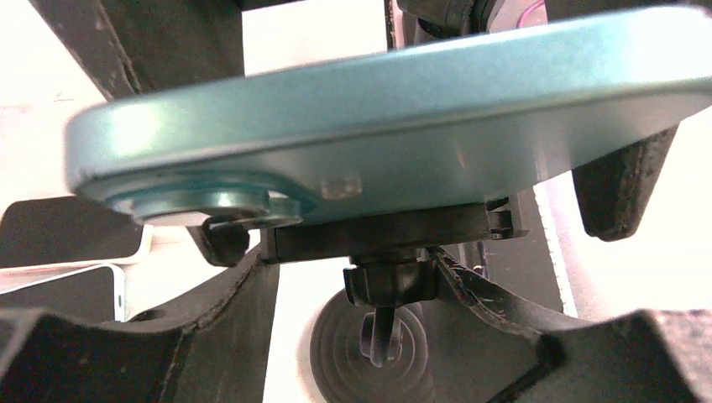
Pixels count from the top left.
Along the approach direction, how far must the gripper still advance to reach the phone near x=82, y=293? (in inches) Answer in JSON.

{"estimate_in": 2.2}

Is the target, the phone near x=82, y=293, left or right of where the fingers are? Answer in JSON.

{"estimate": "left"}

